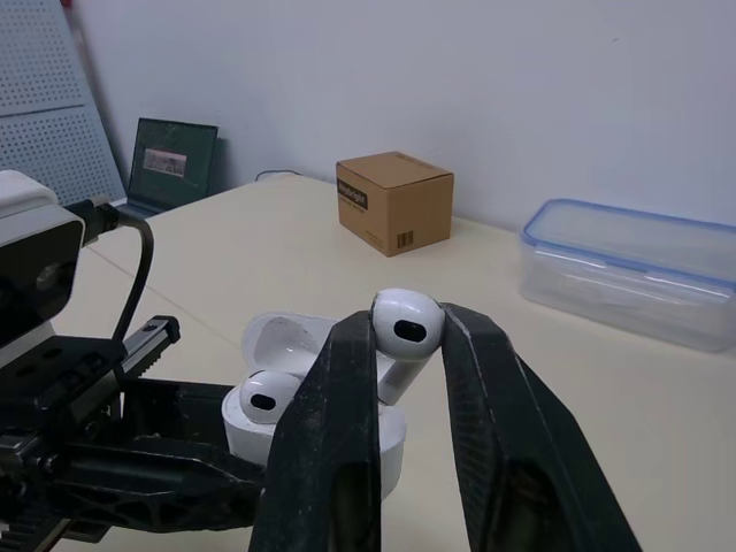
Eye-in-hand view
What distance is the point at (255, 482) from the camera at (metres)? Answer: 0.113 metres.
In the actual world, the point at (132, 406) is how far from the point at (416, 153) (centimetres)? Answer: 59.3 centimetres.
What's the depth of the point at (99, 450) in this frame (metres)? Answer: 0.122 metres.
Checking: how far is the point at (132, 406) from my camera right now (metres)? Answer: 0.150 metres.
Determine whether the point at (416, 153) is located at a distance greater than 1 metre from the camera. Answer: No.
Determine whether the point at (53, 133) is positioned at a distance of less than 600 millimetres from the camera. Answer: No.
